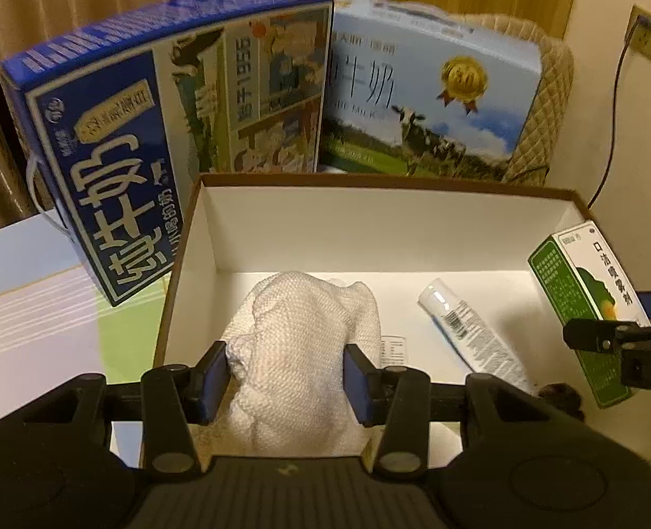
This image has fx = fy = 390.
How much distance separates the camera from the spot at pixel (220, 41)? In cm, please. 24.4 centimetres
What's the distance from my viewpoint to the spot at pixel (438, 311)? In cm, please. 32.8 centimetres
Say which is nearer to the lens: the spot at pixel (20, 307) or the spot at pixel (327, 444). The spot at pixel (327, 444)
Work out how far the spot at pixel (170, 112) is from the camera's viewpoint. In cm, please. 25.1 centimetres
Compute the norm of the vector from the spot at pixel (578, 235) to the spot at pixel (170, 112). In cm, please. 29.7 centimetres
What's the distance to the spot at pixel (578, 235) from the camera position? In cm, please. 22.0 centimetres
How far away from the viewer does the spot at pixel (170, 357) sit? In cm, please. 19.6 centimetres
